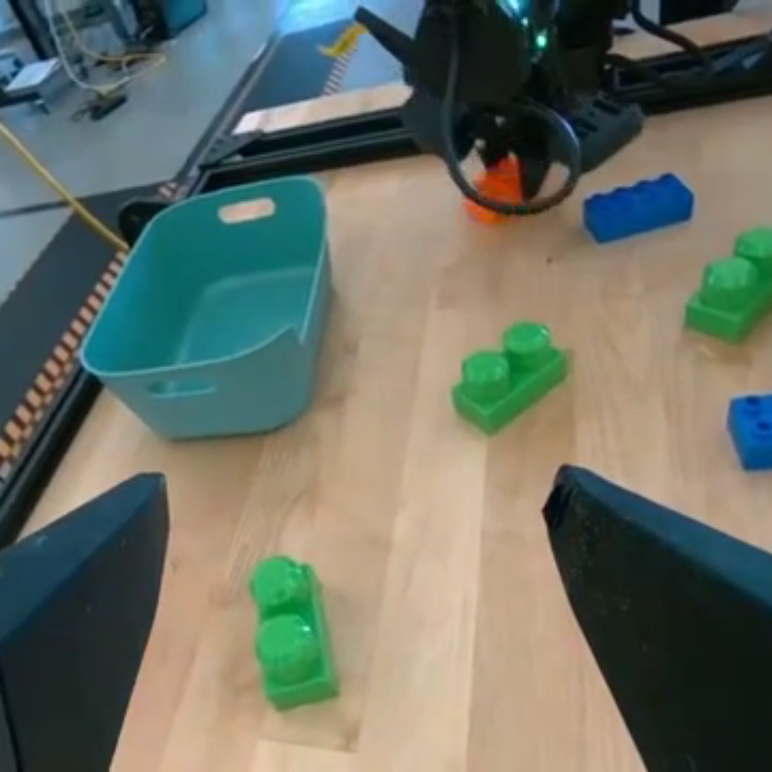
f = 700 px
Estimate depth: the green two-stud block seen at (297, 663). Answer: 30.9 cm
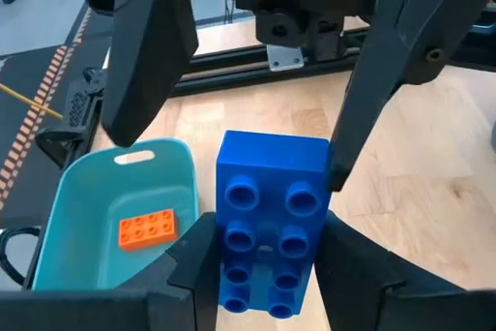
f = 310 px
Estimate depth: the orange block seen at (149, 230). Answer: 34.3 cm
